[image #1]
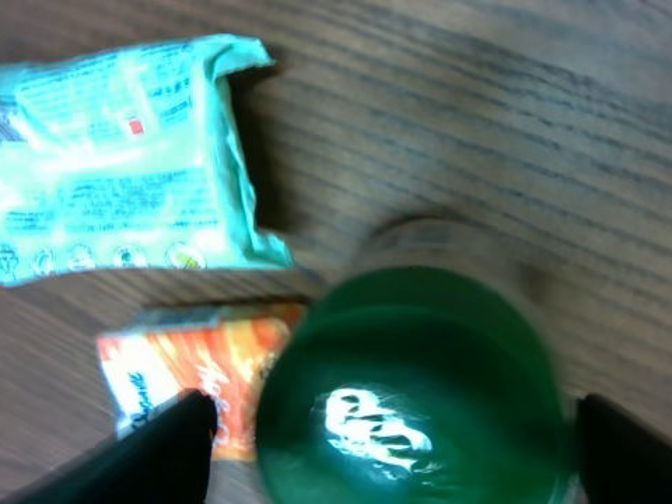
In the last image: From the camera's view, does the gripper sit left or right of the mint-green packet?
Right
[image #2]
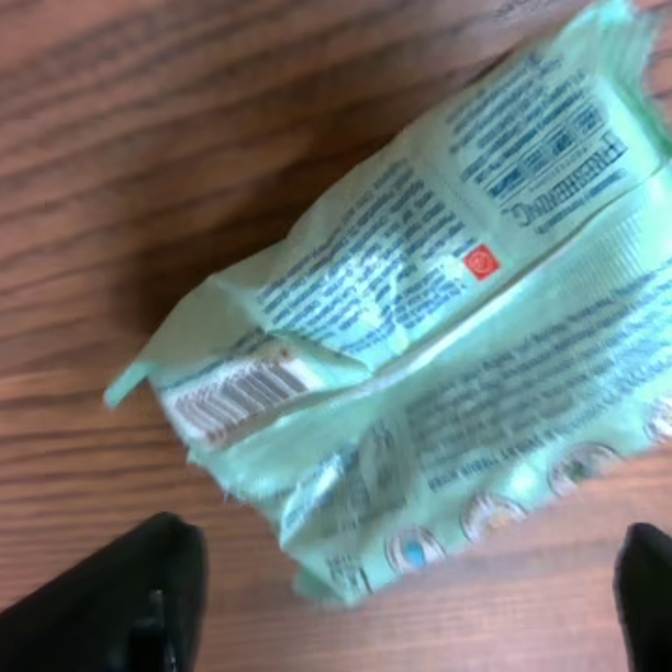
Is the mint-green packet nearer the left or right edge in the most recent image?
Right
